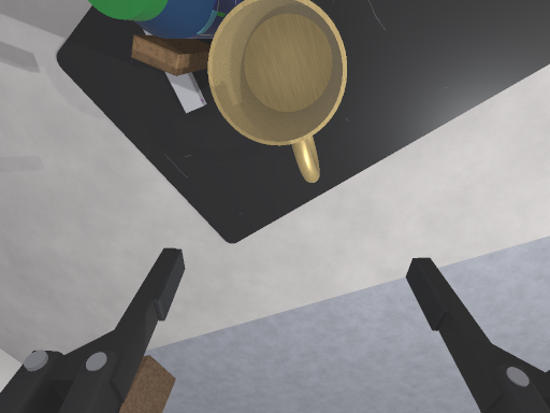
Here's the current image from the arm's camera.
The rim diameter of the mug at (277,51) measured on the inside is 2.6 inches.
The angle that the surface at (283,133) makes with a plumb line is 1°.
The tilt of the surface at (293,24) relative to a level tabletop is 0°.
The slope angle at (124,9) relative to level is 0°.
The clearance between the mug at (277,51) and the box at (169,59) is 0.6 inches.
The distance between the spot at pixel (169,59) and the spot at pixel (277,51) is 3.4 inches.
